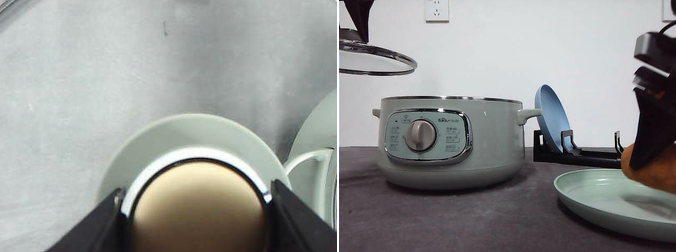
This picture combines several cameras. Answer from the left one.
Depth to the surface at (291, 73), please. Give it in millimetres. ~389 millimetres
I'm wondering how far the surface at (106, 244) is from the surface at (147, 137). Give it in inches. ~2.0 inches
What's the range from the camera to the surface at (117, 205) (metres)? ~0.111 metres
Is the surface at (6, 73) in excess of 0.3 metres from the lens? Yes
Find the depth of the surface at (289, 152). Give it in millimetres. ~383 millimetres
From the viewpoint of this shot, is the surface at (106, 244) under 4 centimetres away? No
